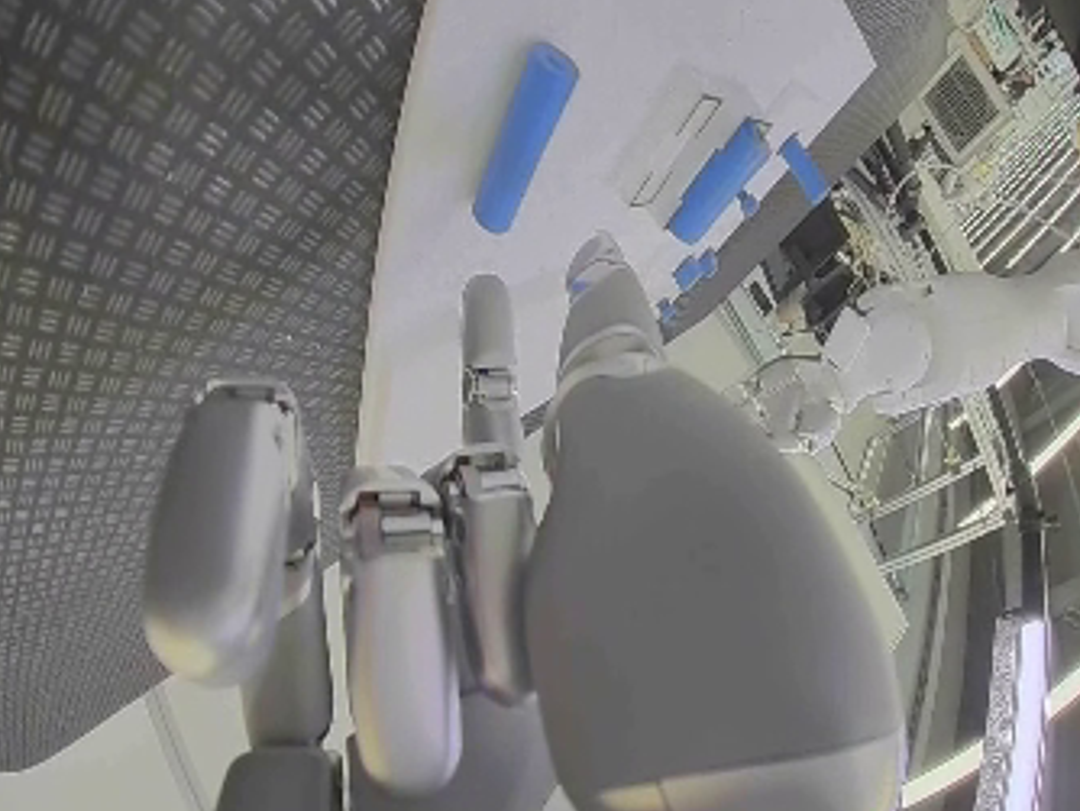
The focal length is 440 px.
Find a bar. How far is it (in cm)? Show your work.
Pixel: (525, 137)
Edges: (489, 232), (557, 50)
Apparent span = √((557 − 489)² + (232 − 50)²) = 194 px
Real span ≈ 4.9 cm
Depth = focal length × real span ÷ apparent span = 440 × 4.9 ÷ 194 = 11.1 cm
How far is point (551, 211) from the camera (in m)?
0.175
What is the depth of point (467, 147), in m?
0.119
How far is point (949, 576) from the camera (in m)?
1.878
